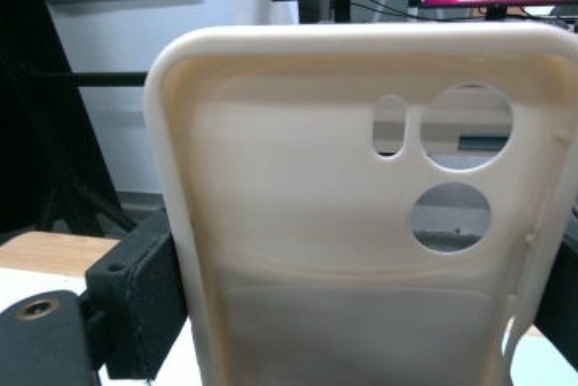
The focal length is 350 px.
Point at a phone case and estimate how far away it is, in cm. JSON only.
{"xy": [325, 242], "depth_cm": 7.6}
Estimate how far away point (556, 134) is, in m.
0.06
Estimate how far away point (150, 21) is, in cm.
126.3
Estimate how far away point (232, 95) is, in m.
0.06
